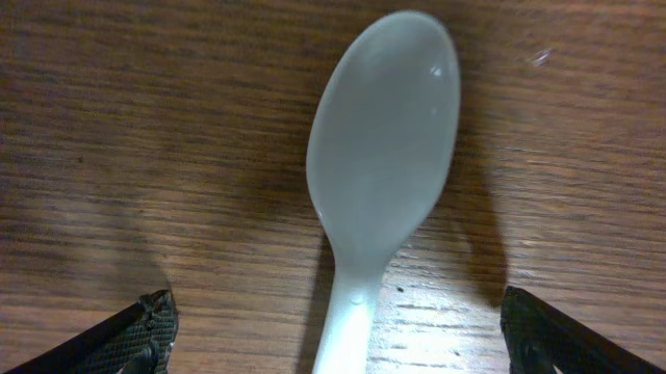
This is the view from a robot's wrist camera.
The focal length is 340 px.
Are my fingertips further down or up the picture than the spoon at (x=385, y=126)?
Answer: Down.
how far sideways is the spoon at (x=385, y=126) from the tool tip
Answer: 13 mm to the right.
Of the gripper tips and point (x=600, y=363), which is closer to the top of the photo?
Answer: The gripper tips.
